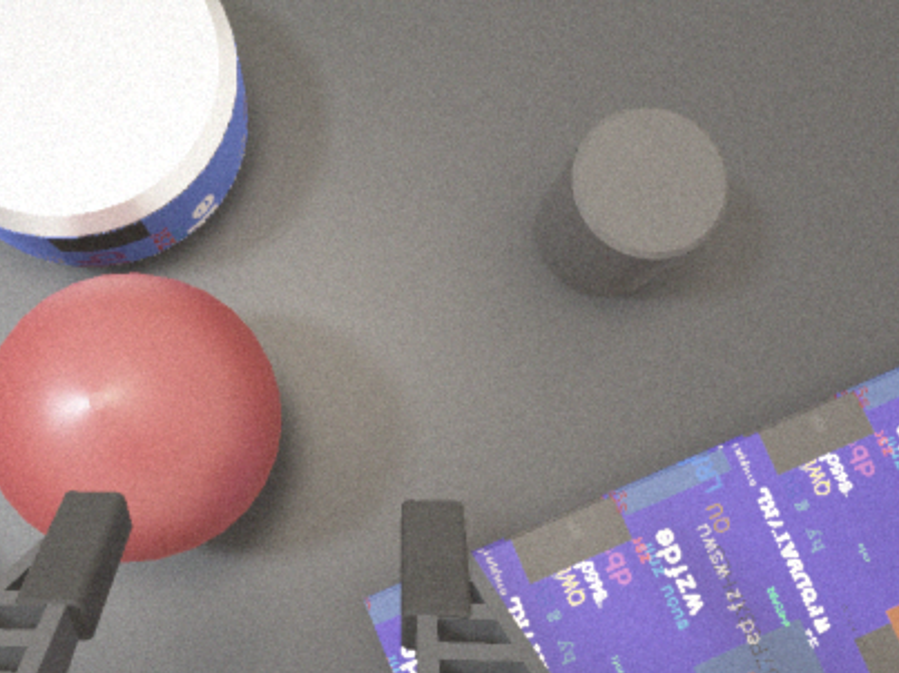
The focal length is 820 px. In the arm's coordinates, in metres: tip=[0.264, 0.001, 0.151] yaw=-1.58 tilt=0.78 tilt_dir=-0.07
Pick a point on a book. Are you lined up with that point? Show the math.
Book: at (835, 591)
Going straight down, the gripper lands at: (294, 505)
Error right in the picture ≈ 0.145 m
Error up in the picture ≈ -0.019 m
Picture right, in the arm's axes = (cos(yaw), sin(yaw)) = (cos(-1.58), sin(-1.58)) = (-0.009, -1.000)
Picture up, in the arm's axes = (-sin(yaw), cos(yaw)) = (1.000, -0.009)
Move = error right × picture right + error up × picture up = 0.145 × (-0.009, -1.000) + (-0.019) × (1.000, -0.009) = (-0.020, -0.145) m
Target = tip + move = (0.264, 0.001) + (-0.020, -0.145) = (0.244, -0.144) m
Length of the move = √((-0.020)² + (-0.145)²) = 0.146 m
Lined up (within 0.02 m)? 0.146 ≥ 0.02, so no
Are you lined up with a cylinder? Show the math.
Cylinder: at (632, 201)
Going straight down, the gripper lands at: (294, 505)
Error right in the picture ≈ 0.080 m
Error up in the picture ≈ 0.076 m
Picture right, in the arm's axes = (cos(yaw), sin(yaw)) = (cos(-1.58), sin(-1.58)) = (-0.009, -1.000)
Picture up, in the arm's axes = (-sin(yaw), cos(yaw)) = (1.000, -0.009)
Move = error right × picture right + error up × picture up = 0.080 × (-0.009, -1.000) + 0.076 × (1.000, -0.009) = (0.075, -0.081) m
Target = tip + move = (0.264, 0.001) + (0.075, -0.081) = (0.339, -0.080) m
Length of the move = √(0.075² + (-0.081)²) = 0.110 m
Lined up (within 0.02 m)? 0.110 ≥ 0.02, so no
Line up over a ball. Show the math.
Ball: at (132, 408)
Going straight down, the gripper lands at: (294, 505)
Error right in the picture ≈ -0.029 m
Error up in the picture ≈ 0.019 m
Picture right, in the arm's axes = (cos(yaw), sin(yaw)) = (cos(-1.58), sin(-1.58)) = (-0.009, -1.000)
Picture up, in the arm's axes = (-sin(yaw), cos(yaw)) = (1.000, -0.009)
Move = error right × picture right + error up × picture up = -0.029 × (-0.009, -1.000) + 0.019 × (1.000, -0.009) = (0.019, 0.029) m
Target = tip + move = (0.264, 0.001) + (0.019, 0.029) = (0.283, 0.030) m
Length of the move = √(0.019² + 0.029²) = 0.035 m
Lined up to begin with (within 0.02 m)? 0.035 ≥ 0.02, so no
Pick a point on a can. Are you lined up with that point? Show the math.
Can: at (74, 119)
Going straight down, the gripper lands at: (294, 505)
Error right in the picture ≈ -0.055 m
Error up in the picture ≈ 0.092 m
Picture right, in the arm's axes = (cos(yaw), sin(yaw)) = (cos(-1.58), sin(-1.58)) = (-0.009, -1.000)
Picture up, in the arm's axes = (-sin(yaw), cos(yaw)) = (1.000, -0.009)
Move = error right × picture right + error up × picture up = -0.055 × (-0.009, -1.000) + 0.092 × (1.000, -0.009) = (0.092, 0.054) m
Target = tip + move = (0.264, 0.001) + (0.092, 0.054) = (0.356, 0.055) m
Length of the move = √(0.092² + 0.054²) = 0.107 m
Lined up (within 0.02 m)? 0.107 ≥ 0.02, so no
